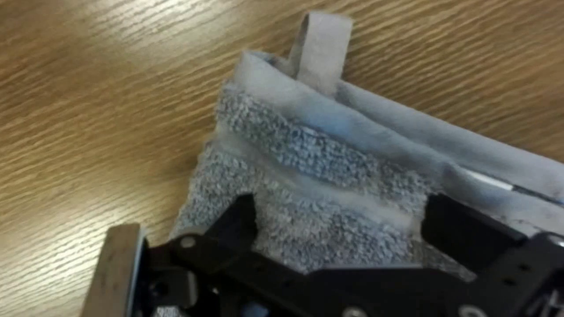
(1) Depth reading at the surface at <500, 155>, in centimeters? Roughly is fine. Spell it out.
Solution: thirteen centimetres
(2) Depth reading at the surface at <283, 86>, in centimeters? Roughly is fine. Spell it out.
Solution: thirteen centimetres
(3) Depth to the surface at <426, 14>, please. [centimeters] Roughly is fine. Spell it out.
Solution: fourteen centimetres
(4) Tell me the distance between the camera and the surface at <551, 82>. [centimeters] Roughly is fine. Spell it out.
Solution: fourteen centimetres
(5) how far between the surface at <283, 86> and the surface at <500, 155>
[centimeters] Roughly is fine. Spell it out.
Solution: nine centimetres
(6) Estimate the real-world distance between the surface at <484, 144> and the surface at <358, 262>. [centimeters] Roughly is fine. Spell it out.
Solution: seven centimetres
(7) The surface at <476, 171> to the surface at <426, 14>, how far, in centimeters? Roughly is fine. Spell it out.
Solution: seven centimetres
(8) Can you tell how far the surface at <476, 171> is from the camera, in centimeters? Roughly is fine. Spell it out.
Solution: fourteen centimetres
